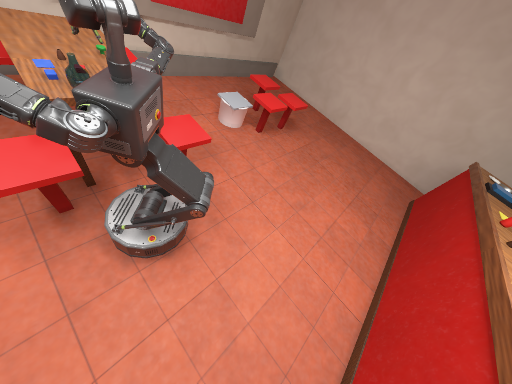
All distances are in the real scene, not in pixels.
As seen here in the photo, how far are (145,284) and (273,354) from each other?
3.257 feet

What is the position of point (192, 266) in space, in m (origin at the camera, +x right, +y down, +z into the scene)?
(-0.487, 0.571, 1.409)

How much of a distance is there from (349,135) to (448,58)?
1.706 metres

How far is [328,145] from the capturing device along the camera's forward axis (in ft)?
11.180

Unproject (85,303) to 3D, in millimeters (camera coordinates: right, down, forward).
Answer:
(-1014, 663, 1093)

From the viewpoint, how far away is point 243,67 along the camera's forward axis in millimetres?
3811

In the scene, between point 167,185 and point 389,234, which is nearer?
point 167,185

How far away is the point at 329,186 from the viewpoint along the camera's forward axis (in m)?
2.644

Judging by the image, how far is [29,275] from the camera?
108.3cm

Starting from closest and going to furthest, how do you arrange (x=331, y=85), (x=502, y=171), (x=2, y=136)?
1. (x=2, y=136)
2. (x=502, y=171)
3. (x=331, y=85)

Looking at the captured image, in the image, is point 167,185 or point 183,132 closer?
point 167,185

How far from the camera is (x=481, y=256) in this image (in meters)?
1.256

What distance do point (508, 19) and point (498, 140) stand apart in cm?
151.0

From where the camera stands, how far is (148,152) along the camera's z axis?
80.9cm

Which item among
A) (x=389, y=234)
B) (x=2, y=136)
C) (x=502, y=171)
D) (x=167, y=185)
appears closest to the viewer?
(x=167, y=185)

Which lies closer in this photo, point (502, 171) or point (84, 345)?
point (84, 345)

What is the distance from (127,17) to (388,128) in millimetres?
4241

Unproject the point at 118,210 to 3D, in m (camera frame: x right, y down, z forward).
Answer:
(-0.922, 0.124, 1.232)

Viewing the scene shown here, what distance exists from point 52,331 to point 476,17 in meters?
5.251

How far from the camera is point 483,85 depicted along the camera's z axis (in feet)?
8.537

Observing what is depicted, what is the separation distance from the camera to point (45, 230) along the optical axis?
1.235 meters

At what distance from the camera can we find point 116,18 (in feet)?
1.662

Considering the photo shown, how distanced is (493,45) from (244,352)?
4.557 meters
